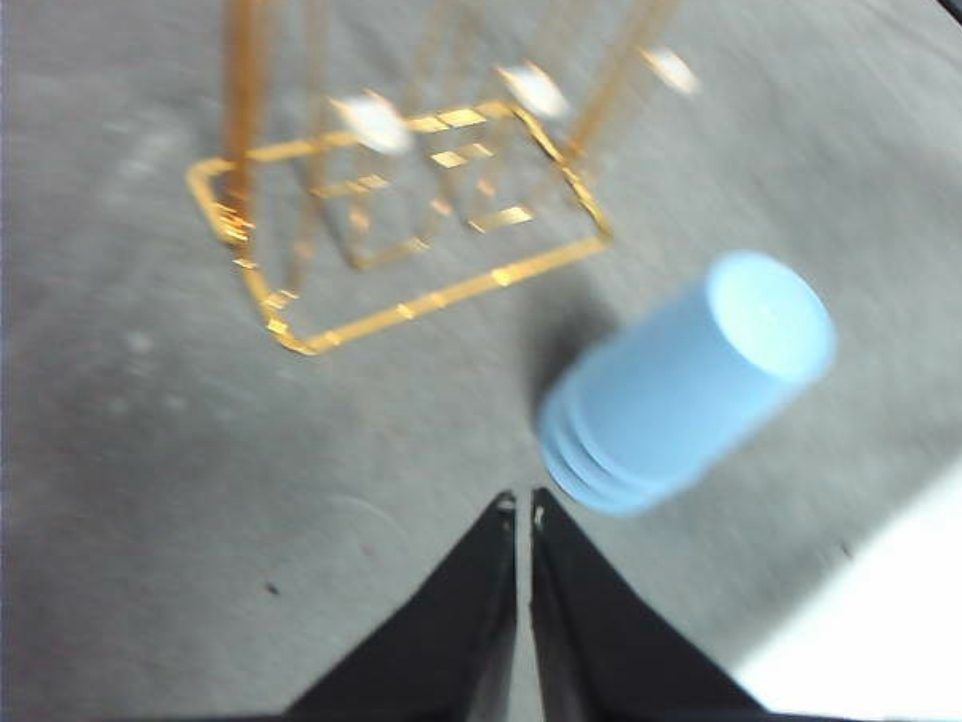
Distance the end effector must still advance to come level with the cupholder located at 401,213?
Around 34.0 cm to go.
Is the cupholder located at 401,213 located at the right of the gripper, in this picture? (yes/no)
No
